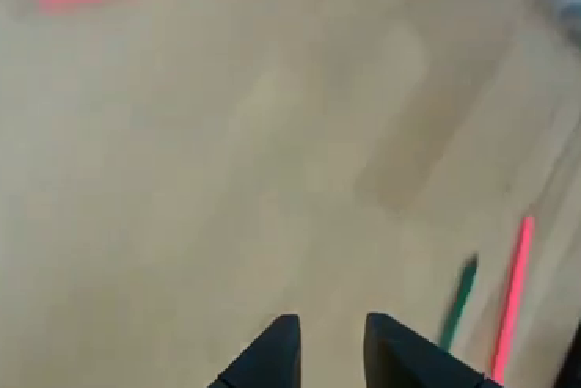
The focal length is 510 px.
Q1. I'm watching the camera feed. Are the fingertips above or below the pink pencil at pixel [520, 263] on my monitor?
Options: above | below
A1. below

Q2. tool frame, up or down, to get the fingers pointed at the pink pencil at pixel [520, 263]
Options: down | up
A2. down

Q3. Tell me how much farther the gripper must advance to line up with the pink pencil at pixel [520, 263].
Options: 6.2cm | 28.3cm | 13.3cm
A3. 28.3cm

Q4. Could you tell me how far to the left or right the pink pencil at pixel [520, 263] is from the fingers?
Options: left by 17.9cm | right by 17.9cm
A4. right by 17.9cm

